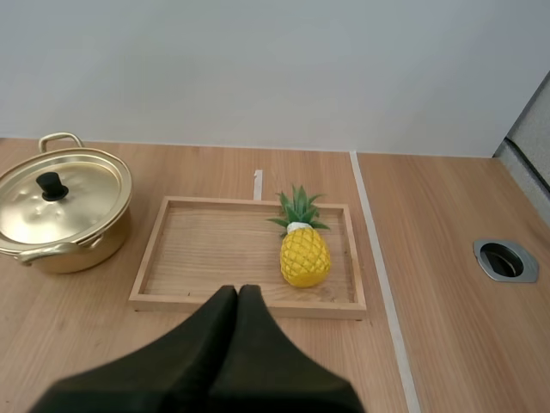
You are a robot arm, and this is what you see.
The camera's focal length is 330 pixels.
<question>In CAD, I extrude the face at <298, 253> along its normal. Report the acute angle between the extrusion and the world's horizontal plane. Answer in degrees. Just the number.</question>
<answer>65</answer>
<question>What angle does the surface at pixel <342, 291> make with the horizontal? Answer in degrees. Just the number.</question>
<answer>0</answer>
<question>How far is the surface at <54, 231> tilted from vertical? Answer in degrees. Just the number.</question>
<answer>81</answer>
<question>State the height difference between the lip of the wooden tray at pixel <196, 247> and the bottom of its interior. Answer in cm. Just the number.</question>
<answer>1.6</answer>
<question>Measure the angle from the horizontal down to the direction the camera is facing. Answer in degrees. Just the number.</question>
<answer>47</answer>
